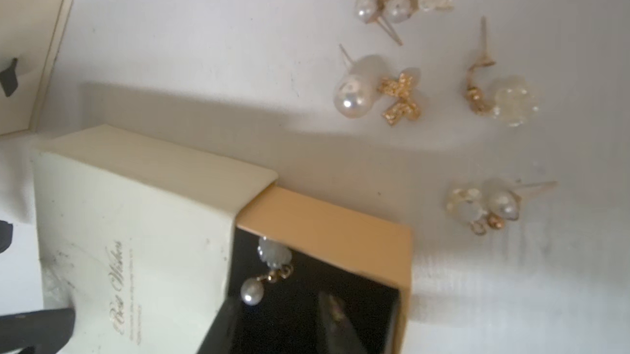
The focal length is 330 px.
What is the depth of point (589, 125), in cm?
9.2
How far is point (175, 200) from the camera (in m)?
0.105
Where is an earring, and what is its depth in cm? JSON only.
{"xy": [274, 254], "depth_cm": 9.6}
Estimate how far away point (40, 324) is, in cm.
12.9
